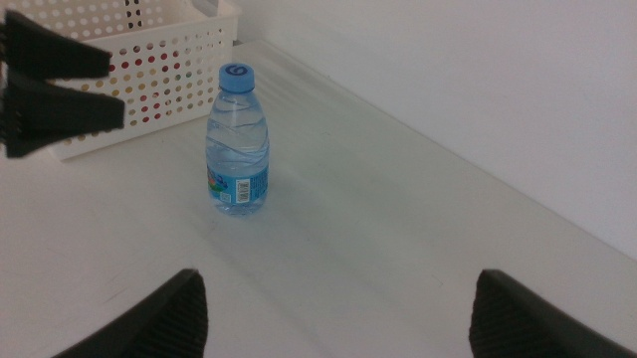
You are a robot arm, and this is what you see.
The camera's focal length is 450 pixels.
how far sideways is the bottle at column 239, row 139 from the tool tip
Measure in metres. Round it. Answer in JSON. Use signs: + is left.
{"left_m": 0.08}
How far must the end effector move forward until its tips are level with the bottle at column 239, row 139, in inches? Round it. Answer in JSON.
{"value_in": 12}
